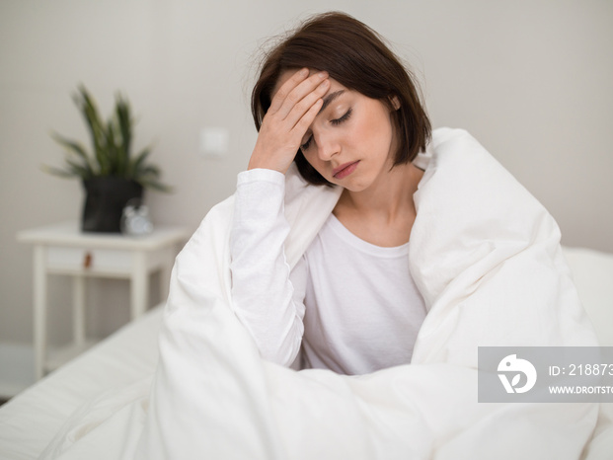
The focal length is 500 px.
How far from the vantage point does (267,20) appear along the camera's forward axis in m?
1.97

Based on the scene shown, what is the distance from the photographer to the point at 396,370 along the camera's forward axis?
2.52 feet

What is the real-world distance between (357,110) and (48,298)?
6.61ft

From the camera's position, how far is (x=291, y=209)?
1.07 metres

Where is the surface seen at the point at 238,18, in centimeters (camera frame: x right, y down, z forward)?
(-27, -85, 203)

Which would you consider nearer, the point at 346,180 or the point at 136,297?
the point at 346,180

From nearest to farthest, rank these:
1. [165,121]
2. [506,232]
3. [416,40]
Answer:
[506,232]
[416,40]
[165,121]

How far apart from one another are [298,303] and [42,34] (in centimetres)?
192

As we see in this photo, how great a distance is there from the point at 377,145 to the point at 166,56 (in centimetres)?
147

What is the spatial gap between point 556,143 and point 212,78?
140cm

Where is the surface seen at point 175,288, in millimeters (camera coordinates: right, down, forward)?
(-237, 106, 914)

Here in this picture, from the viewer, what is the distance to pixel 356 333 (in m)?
1.10

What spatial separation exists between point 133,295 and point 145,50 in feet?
3.43

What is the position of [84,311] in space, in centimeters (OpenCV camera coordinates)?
(-98, 36, 226)

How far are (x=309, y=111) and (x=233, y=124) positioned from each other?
1258 mm

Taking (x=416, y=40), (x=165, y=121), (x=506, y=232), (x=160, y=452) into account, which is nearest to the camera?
(x=160, y=452)

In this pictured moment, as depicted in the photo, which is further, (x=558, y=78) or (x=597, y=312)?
(x=558, y=78)

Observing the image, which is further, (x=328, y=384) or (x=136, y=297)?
(x=136, y=297)

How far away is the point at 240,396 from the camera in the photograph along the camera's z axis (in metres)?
0.71

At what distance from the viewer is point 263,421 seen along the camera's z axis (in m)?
0.67

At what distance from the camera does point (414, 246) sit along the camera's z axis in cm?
102

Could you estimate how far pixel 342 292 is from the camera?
111 cm

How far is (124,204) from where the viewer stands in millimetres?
2008
